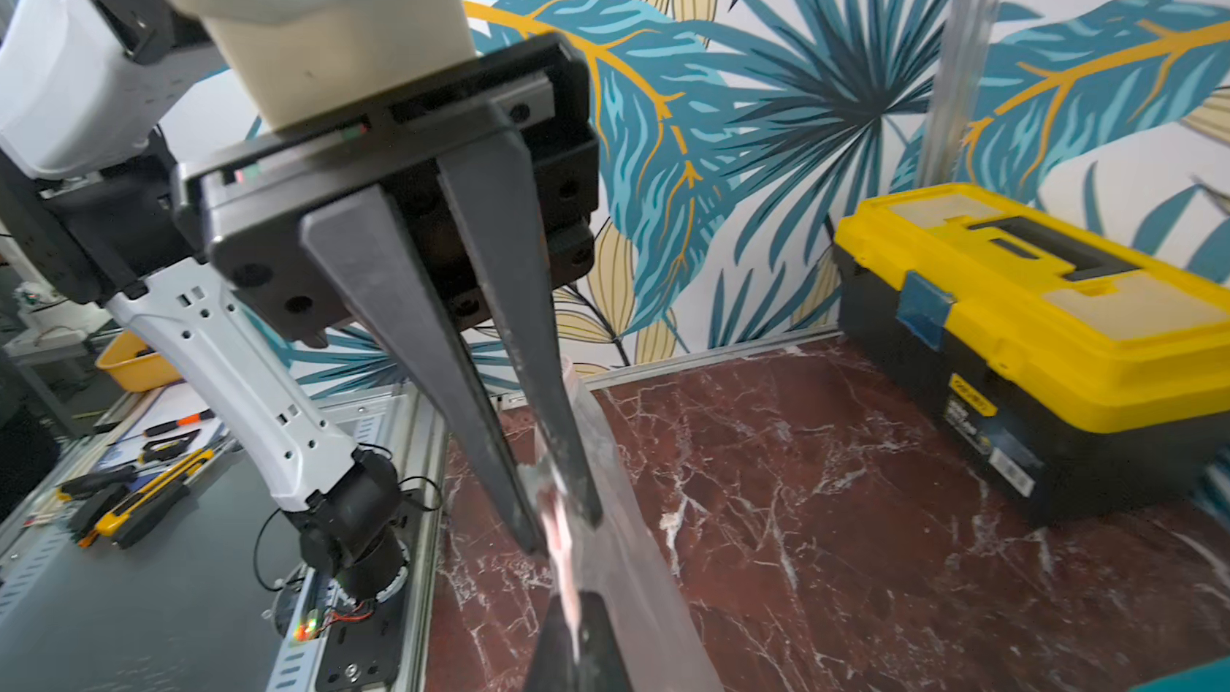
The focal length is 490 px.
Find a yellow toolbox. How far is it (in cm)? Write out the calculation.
Position in the image: (1035, 332)
Edge pixels: (999, 475), (1097, 235)
Apparent size = √((1097 − 999)² + (475 − 235)²) = 259 px
Actual size ≈ 23.5 cm
Depth = focal length × actual size / apparent size = 490 × 23.5 / 259 = 44.5 cm
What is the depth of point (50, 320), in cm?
101.6
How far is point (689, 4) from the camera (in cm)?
55.3
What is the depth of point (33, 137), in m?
0.262
